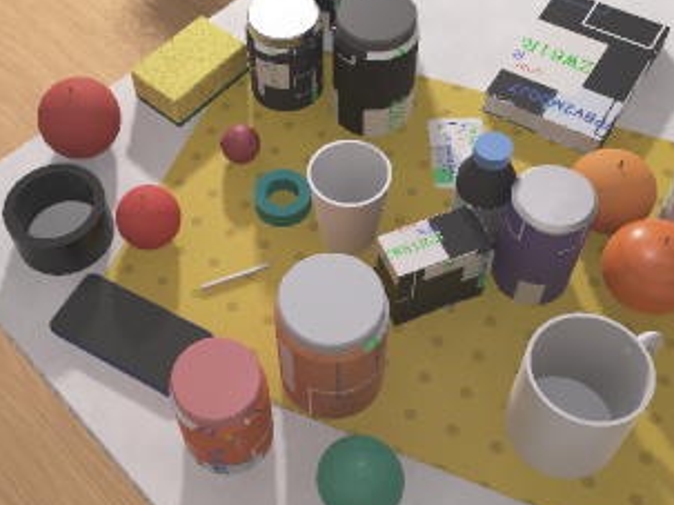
* **viewer distance to the spot at (263, 261):** 0.863 metres.
* **depth of the box at (434, 263):** 0.766 metres.
* **d(the spot at (216, 61), the ball at (359, 479)):** 0.465 metres.
* **viewer distance to the ball at (359, 479):** 0.689 metres.
* **larger camera distance the spot at (494, 370) or the spot at (216, 61):** The spot at (216, 61).
* **farther of the can at (543, 234) and the spot at (270, 187):** The spot at (270, 187).
